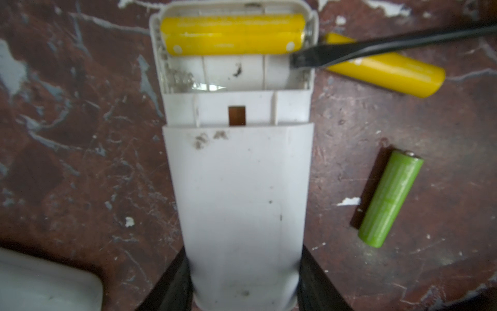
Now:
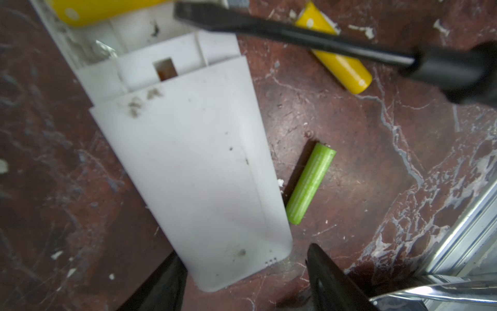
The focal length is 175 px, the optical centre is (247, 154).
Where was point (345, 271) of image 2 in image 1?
[470, 294]
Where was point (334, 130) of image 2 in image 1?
[421, 129]
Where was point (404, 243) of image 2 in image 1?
out of view
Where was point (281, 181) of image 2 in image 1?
[357, 199]
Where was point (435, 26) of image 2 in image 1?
out of view
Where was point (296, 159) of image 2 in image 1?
[372, 173]
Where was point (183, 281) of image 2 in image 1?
on the gripper
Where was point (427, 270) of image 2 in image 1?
out of view
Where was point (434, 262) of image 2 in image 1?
out of view
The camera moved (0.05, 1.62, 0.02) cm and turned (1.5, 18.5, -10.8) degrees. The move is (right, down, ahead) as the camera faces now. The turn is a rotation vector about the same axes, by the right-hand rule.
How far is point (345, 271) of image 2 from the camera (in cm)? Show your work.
Same point in image 1: (470, 294)
Lens distortion: small, but non-square pixels can throw off triangulation
Estimated depth ≈ 13.8 cm
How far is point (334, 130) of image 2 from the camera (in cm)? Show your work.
Same point in image 1: (421, 129)
Lens distortion: small
Corrected for the turn = (421, 129) rotated by (-1.5, -18.5, 10.8) degrees = (334, 160)
Parallax in y = 160 - 130 = 30 px
Pixels from centre = 160 - 154 = 6 px
Depth = (focal length × move down - pixels from centre × move ahead) / parallax = (175 × 1.62 - 6 × 0.02) / 30 = (283.5 - 0.12) / 30 = 283.38 / 30 = 9.4 cm
